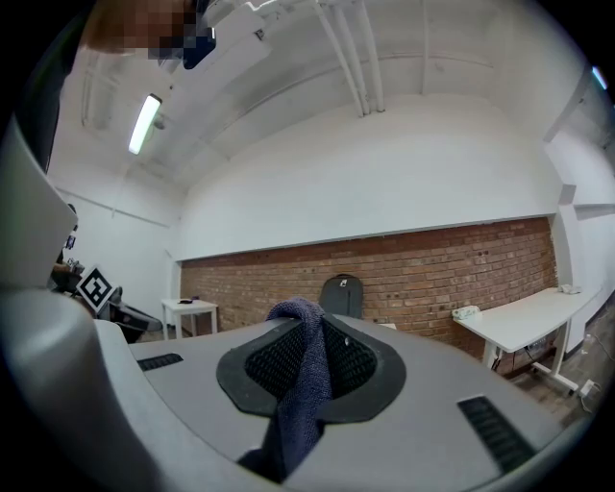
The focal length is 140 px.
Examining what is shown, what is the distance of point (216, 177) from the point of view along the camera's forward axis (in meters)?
2.135

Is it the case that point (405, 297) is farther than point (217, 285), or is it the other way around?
point (217, 285)

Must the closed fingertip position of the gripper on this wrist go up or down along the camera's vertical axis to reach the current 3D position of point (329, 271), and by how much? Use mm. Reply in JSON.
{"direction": "down", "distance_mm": 168}

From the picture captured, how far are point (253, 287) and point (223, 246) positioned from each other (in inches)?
25.54

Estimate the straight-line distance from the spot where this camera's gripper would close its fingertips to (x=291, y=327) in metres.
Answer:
0.022

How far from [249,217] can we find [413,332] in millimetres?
1832

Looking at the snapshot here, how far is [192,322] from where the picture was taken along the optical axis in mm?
1829

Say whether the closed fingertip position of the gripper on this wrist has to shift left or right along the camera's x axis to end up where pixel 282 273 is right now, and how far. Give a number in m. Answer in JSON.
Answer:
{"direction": "left", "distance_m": 0.287}

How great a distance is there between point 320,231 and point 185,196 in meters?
3.699

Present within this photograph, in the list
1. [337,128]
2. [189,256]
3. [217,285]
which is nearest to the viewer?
[337,128]

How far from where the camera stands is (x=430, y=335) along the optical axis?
0.776 m

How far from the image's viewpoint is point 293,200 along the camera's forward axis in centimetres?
130.0

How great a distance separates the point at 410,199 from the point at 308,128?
1.405 m

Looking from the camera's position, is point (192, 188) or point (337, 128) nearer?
point (337, 128)

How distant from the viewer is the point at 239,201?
1.646 meters

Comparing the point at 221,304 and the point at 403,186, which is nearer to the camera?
the point at 403,186

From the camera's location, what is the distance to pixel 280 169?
4.804 ft

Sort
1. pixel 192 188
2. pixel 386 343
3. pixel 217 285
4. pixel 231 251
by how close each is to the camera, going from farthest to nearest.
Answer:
pixel 192 188
pixel 217 285
pixel 231 251
pixel 386 343

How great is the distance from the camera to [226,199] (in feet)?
5.923

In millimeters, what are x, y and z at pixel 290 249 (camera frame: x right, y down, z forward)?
(-220, 43, 1395)

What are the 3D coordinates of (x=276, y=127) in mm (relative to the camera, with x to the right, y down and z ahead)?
(-515, -1629, 1662)

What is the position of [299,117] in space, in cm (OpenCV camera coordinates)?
(-18.5, -165.7, 153.6)

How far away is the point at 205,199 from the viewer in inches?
84.32

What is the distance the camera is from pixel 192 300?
1820 millimetres

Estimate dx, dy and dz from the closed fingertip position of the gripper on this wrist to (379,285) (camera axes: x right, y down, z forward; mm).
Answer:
(497, 254, 910)

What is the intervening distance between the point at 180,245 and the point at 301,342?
3463mm

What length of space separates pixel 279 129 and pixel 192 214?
2175 millimetres
